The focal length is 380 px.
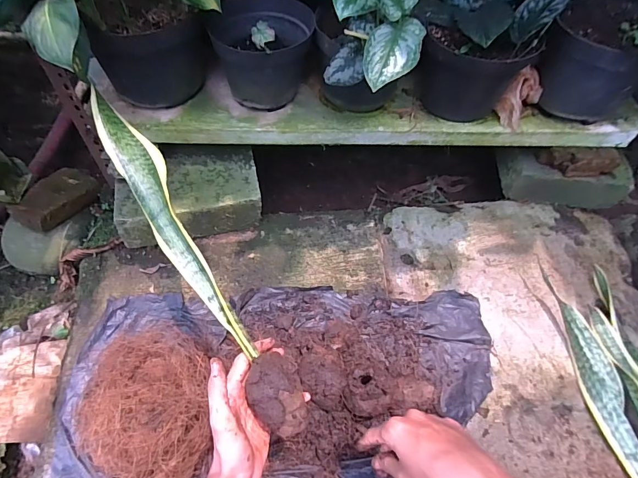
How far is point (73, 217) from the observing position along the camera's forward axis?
733 millimetres

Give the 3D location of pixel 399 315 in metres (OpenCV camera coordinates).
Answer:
(0.133, 0.132, 0.661)

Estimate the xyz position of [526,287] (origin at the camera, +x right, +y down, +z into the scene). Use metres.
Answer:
(0.365, 0.089, 0.715)

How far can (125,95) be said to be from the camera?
67.4 cm

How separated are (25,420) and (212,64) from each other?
0.692m

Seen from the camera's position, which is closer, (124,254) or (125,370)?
(125,370)

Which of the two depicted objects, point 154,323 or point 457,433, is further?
point 154,323

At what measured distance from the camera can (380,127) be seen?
0.692 metres

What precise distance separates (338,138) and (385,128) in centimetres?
8.4

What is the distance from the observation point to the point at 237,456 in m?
0.330

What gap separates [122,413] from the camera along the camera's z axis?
0.429 meters

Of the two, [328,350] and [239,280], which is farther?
[239,280]

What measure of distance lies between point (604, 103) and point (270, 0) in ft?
1.946

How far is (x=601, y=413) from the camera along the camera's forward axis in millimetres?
589

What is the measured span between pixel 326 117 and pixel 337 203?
1.017 feet

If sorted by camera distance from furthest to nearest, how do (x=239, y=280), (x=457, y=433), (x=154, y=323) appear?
(x=239, y=280), (x=154, y=323), (x=457, y=433)

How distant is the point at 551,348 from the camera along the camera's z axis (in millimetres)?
654

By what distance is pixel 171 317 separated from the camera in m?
0.622

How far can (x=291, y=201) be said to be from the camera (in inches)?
37.49

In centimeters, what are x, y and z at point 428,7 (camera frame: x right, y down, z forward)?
(17.7, -38.2, 67.2)

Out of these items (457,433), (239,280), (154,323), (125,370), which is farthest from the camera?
(239,280)

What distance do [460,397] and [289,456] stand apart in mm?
267

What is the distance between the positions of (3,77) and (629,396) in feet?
5.004
